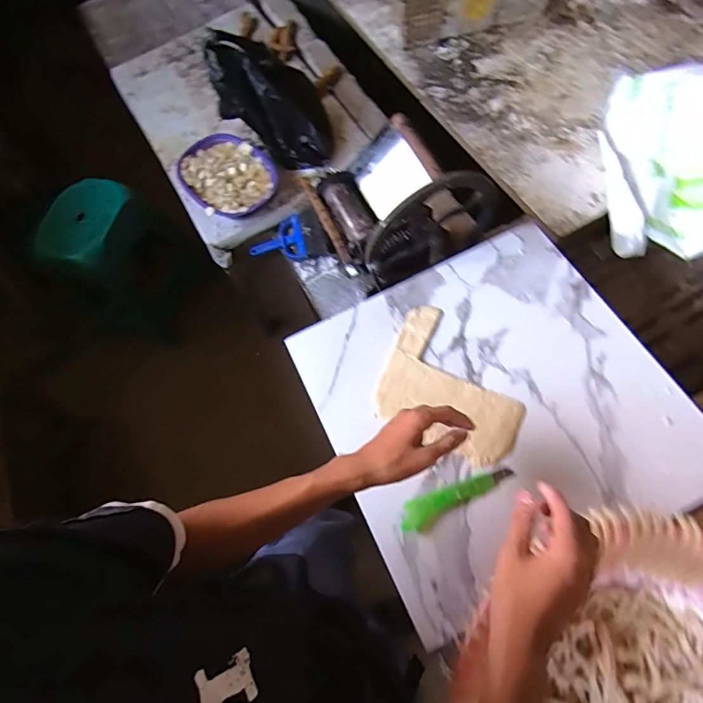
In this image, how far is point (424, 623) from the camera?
1.833 feet

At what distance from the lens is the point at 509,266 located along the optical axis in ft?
2.498

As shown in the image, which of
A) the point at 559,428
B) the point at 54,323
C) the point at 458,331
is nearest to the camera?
the point at 559,428

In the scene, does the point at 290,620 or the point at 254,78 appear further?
the point at 254,78

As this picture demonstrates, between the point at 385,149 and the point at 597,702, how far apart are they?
2.955 feet

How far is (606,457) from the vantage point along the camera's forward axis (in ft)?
2.012

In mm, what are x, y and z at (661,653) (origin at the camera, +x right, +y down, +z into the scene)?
(369, 360, 517)

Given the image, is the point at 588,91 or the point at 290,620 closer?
the point at 290,620

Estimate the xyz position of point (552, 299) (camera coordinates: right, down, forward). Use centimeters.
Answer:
(33.5, -8.6, 72.4)

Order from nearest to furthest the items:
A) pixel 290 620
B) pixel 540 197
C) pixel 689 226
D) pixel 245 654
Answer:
pixel 245 654 < pixel 290 620 < pixel 689 226 < pixel 540 197

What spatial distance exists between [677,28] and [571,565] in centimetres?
158.5

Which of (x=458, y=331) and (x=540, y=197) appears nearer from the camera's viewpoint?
(x=458, y=331)

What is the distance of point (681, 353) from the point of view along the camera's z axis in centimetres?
106.2

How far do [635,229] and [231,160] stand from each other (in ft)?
3.332

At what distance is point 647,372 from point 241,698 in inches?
25.97

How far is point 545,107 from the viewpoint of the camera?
3.865ft

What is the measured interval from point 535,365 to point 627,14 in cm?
127.1

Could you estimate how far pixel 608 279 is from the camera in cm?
116.9

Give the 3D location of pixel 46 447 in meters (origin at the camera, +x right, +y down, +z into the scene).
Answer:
(-1.161, 0.366, 1.655)

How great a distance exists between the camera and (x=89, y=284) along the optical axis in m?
1.531

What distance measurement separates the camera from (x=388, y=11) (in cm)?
139.0

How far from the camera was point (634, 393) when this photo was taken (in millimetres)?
649

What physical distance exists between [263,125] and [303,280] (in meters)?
0.444
